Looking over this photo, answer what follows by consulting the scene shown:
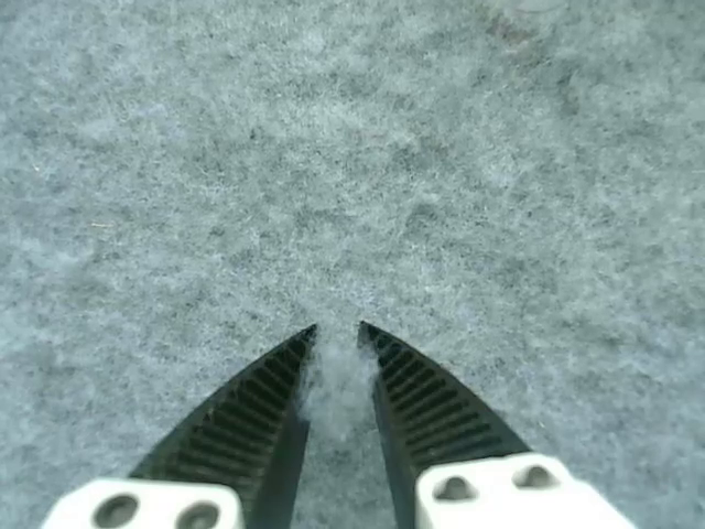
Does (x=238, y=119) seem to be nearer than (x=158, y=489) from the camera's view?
No

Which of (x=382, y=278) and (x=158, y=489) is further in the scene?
(x=382, y=278)

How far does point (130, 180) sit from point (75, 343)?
0.047 meters

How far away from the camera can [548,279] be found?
134mm

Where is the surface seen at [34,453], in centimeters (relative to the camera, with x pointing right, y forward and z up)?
(-8.6, 13.4, -5.1)

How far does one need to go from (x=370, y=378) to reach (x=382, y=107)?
0.074m

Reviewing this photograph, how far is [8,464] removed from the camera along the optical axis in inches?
5.27

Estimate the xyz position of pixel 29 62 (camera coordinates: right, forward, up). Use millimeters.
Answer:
(-93, 143, 58)

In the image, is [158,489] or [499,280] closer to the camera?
[158,489]

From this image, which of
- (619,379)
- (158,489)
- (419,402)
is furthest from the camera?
(619,379)

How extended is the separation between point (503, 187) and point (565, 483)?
0.272 feet

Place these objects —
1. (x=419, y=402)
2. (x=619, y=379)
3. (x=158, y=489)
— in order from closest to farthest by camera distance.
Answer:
(x=158, y=489), (x=419, y=402), (x=619, y=379)

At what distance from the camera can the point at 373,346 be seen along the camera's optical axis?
12.6 centimetres

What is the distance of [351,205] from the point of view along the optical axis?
0.137 metres

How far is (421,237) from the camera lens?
5.34 inches

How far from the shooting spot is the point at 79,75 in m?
0.142

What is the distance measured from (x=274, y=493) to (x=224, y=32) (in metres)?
0.121

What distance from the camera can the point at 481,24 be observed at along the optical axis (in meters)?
0.140

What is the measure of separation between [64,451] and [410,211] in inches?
4.47

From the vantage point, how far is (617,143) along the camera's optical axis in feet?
0.448

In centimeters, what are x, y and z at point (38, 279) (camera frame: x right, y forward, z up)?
(-8.7, 13.8, -0.4)

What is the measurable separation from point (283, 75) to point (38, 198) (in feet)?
0.252

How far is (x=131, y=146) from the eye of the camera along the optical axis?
14.0 centimetres
